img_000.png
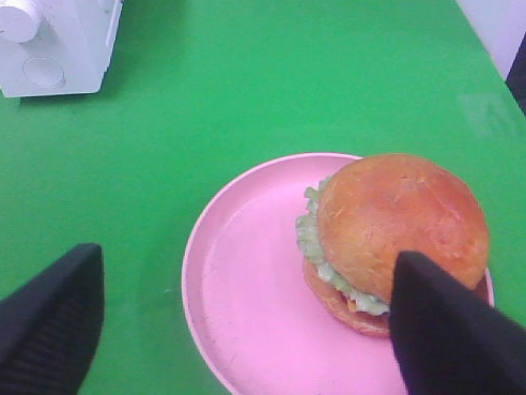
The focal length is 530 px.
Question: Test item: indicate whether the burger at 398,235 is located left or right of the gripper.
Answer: right

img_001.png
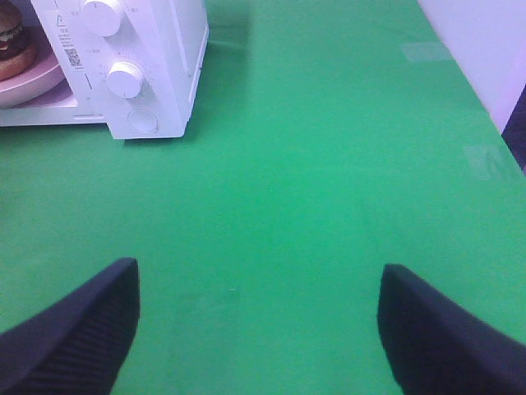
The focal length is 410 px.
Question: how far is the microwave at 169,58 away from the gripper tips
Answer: around 38.9 cm

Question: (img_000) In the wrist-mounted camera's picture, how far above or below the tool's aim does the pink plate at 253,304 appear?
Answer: 16.9 cm down

